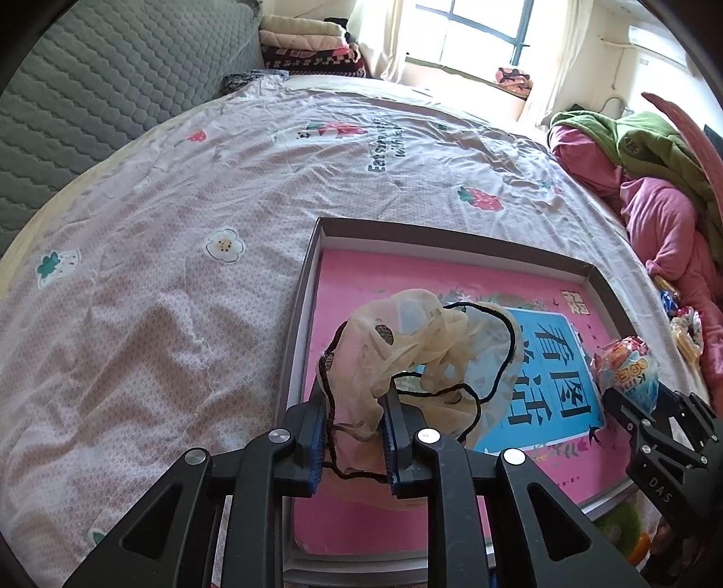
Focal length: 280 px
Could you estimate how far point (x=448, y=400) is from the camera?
around 10.9 cm
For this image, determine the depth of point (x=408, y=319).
around 11.3 cm
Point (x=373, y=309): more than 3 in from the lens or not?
yes
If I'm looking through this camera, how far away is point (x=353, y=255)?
around 22.1 cm
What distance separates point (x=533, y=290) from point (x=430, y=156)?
around 28.7 cm
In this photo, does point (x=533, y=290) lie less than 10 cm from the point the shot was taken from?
no
